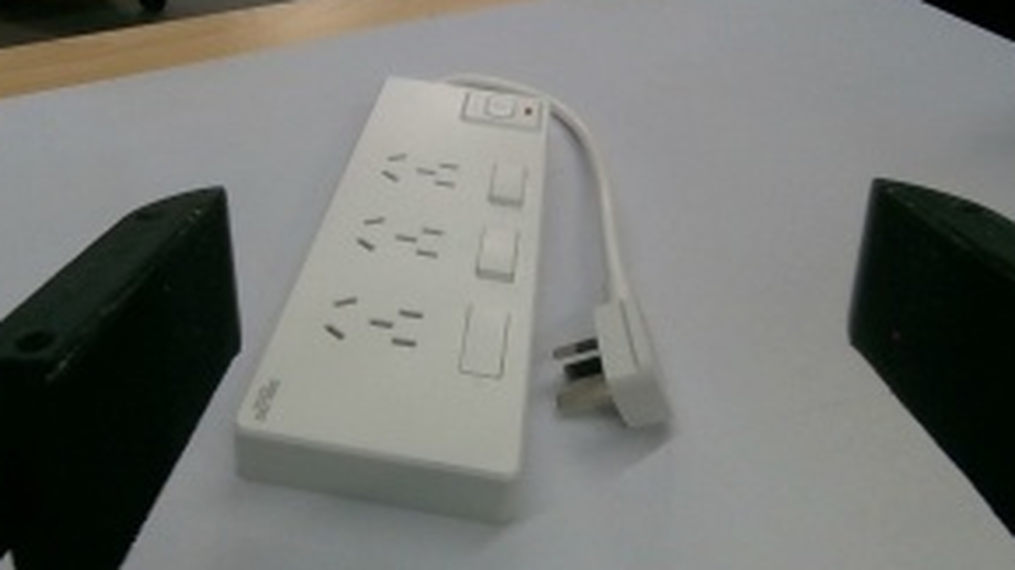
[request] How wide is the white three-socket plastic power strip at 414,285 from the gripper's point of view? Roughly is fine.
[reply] about 8cm
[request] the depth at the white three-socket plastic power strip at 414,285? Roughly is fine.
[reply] about 27cm
